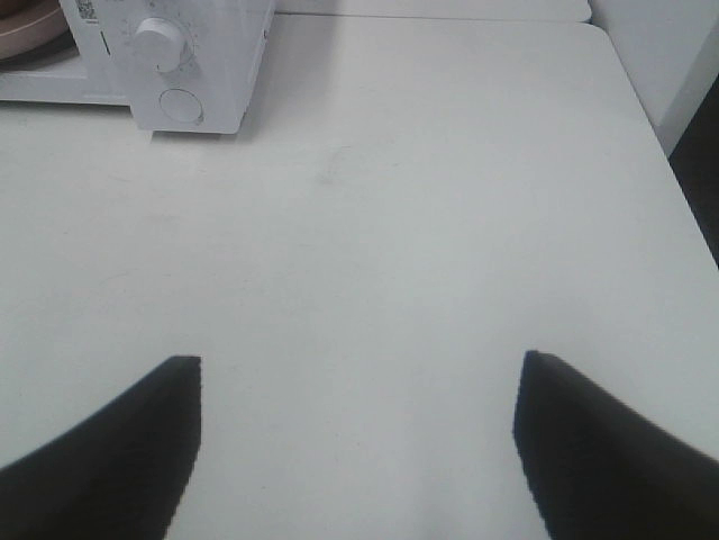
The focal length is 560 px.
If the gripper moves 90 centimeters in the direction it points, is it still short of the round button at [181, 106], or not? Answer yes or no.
no
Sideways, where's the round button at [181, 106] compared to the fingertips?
left: 14.6 centimeters
